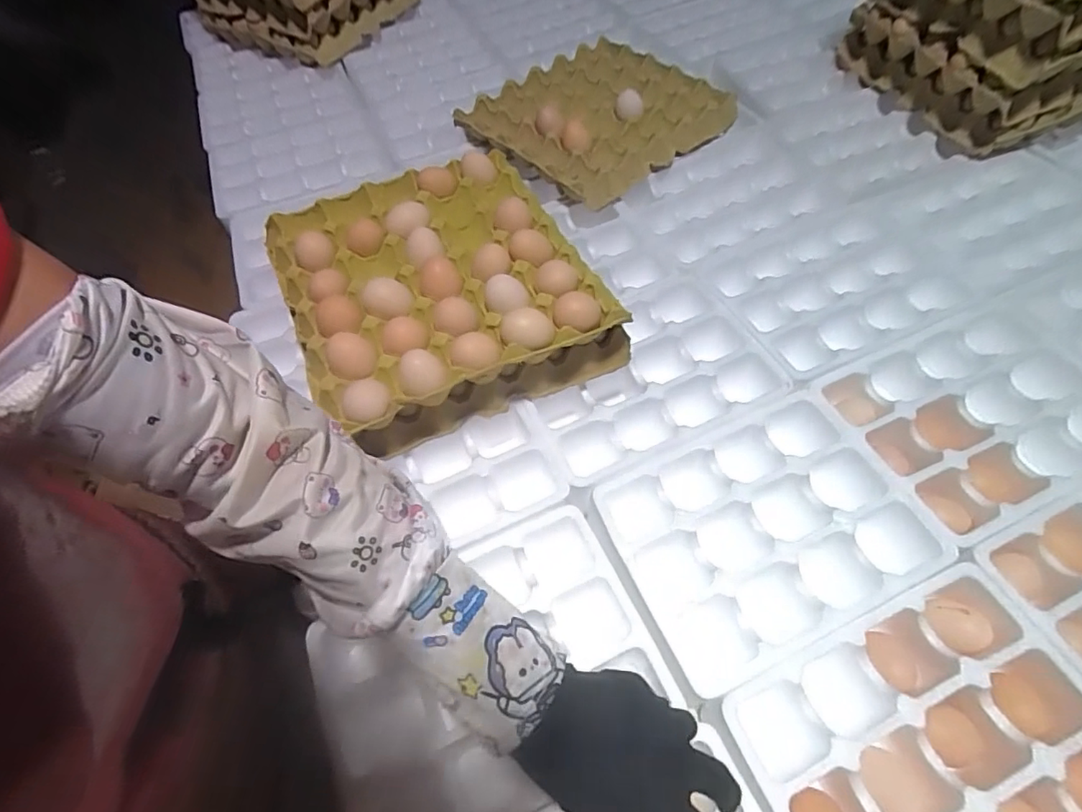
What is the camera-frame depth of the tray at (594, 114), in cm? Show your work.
Opposite edges: (453, 119), (737, 106)
Actual span across the view ≈ 39.9 cm
Span in the image = √((737 - 453)² + (119 - 106)²) = 284 px
Focal length ≈ 550 px
Depth = focal length × actual span / span in the image = 550 × 39.9 / 284 = 77.3 cm
